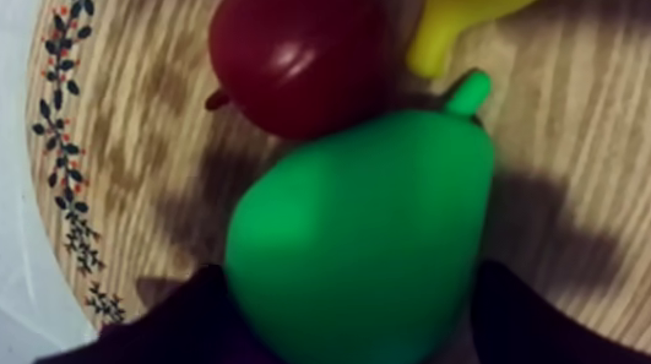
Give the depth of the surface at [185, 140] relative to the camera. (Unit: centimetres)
It's 16.7 centimetres away.

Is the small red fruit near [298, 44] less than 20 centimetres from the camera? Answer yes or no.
Yes

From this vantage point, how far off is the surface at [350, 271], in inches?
It's about 4.4 inches away.

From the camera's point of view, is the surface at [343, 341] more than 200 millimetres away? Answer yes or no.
No

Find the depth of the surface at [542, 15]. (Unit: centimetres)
About 12.8 centimetres.

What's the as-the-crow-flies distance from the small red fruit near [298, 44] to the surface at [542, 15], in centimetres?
I'd say 7.7 centimetres.

